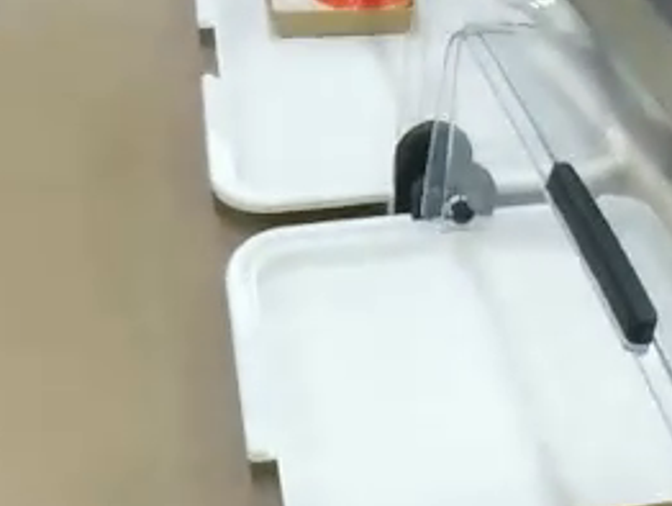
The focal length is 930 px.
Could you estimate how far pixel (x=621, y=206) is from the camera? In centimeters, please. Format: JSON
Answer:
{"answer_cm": 36.1}
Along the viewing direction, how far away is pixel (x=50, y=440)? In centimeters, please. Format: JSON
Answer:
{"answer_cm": 51.6}
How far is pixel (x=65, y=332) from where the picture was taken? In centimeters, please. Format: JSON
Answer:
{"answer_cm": 57.9}
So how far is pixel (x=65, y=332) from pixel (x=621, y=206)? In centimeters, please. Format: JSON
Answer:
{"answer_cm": 36.8}
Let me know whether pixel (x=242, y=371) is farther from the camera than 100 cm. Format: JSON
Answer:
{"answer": false}
